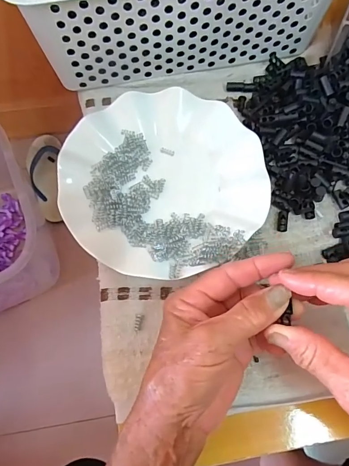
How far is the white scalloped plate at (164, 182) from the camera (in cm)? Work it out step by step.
Edges: (57, 182), (270, 182)
Physical size ≈ 19.6 cm
Size in the image = 270 − 57 = 213 px
Focal length ≈ 360 px
Depth = focal length × physical size / size in the image = 360 × 19.6 / 213 = 33.1 cm
